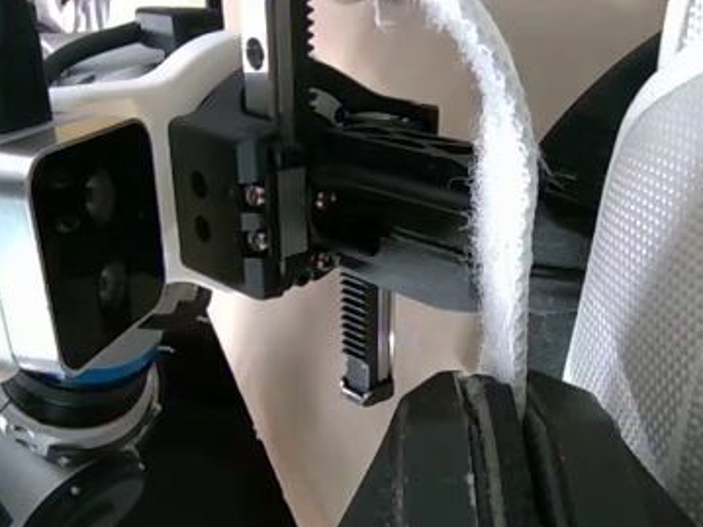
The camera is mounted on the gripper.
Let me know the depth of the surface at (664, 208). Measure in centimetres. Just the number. 9.7
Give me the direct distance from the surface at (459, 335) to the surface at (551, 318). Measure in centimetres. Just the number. 9.0
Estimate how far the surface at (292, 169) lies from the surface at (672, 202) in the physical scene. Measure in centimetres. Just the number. 8.7
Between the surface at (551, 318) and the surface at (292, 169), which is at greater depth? surface at (292, 169)
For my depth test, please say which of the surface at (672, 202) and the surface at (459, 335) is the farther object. surface at (459, 335)
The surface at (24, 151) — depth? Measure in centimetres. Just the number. 12.9
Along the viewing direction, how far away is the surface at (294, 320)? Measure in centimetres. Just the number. 32.2
